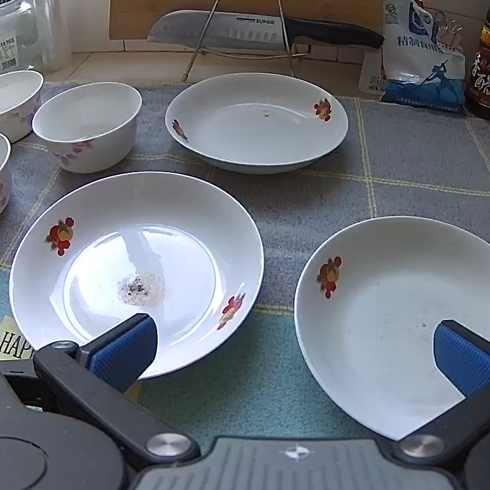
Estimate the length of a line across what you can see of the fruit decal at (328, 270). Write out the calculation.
Physical span ≈ 2.5 cm
Edges: (324, 292), (331, 258)
Span in pixels = sqrt((331 - 324)^2 + (292 - 258)^2) = 35 px
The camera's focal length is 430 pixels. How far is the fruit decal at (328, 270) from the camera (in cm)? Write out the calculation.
Depth = focal length * physical span / span in pixels = 430 * 2.5 / 35 = 30.7 cm
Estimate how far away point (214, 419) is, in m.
0.233
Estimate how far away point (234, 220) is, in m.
0.316
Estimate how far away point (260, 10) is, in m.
0.494
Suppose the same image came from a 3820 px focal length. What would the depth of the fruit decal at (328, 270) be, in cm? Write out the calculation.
Depth = focal length * physical span / span in pixels = 3820 * 2.5 / 35 = 272.9 cm
